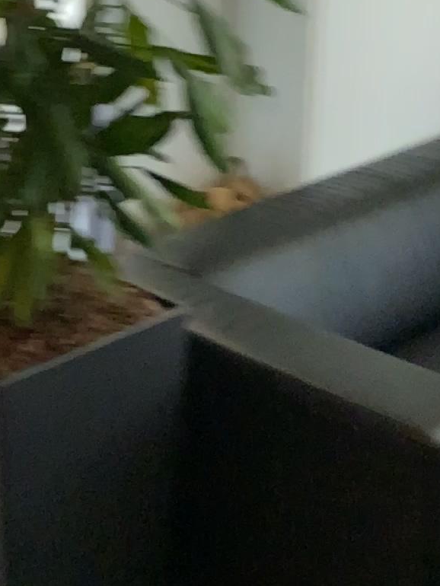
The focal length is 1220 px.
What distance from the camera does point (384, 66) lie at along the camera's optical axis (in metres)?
2.96

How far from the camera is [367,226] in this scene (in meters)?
2.66

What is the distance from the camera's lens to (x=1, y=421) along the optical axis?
1.83m

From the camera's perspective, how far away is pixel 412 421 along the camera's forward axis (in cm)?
192

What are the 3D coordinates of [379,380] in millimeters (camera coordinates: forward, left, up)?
(2018, -258, -141)

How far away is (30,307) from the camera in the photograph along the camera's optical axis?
1898 millimetres

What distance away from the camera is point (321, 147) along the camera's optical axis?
2891mm

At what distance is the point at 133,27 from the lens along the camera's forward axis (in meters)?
1.60

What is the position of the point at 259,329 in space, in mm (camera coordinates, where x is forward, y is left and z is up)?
(2139, -68, -62)

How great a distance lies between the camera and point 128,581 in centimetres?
212

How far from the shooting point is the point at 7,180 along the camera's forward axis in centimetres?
167
